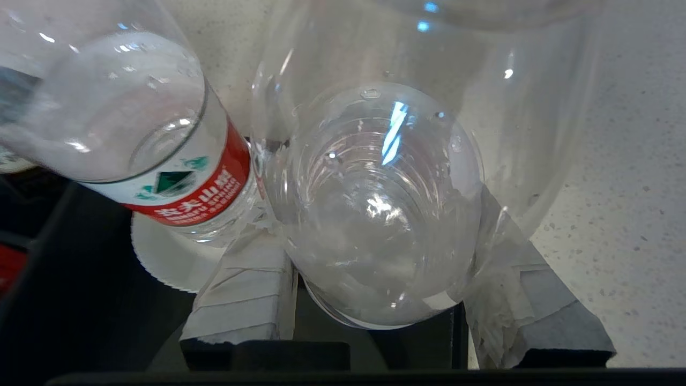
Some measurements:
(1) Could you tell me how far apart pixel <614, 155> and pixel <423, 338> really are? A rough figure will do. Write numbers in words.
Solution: Twenty centimetres
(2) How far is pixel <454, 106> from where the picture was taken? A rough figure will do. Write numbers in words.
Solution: Twenty-six centimetres
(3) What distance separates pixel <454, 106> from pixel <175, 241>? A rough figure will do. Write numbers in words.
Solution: Twenty-two centimetres
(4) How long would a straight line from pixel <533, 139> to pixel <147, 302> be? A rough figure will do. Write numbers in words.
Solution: Twenty-eight centimetres
